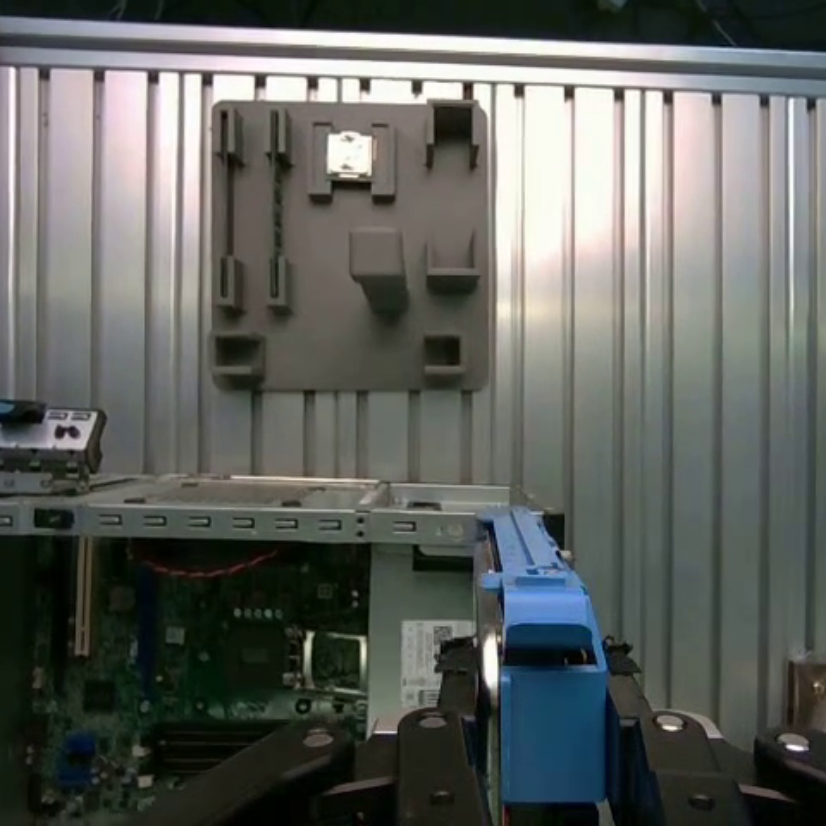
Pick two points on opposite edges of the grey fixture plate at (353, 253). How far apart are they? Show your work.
Real size ~ 21.4 cm
Edges: (351, 104), (351, 389)
Size in the image = 389 - 104 = 285 px
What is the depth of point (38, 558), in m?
0.483
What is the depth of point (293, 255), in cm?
50.7
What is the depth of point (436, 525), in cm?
35.0
